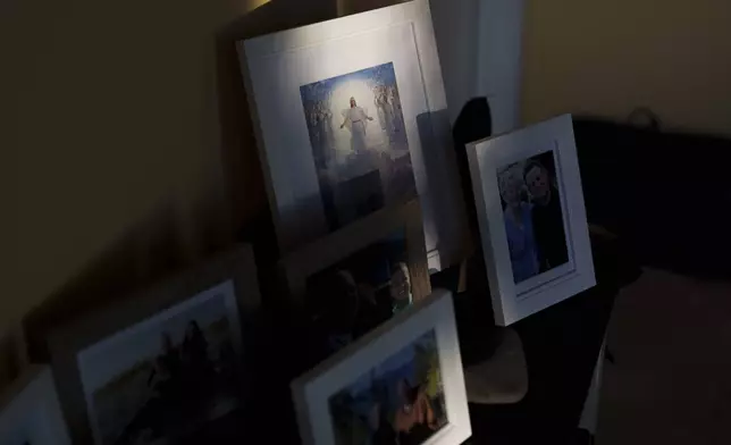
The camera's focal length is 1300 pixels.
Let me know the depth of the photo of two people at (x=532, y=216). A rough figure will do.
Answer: Close to 63in.
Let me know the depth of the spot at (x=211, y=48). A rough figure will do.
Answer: Close to 55in.
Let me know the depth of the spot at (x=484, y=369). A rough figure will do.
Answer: Close to 60in.
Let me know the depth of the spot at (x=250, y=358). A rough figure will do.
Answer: Close to 53in.
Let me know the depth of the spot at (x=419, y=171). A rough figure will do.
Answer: Close to 63in.
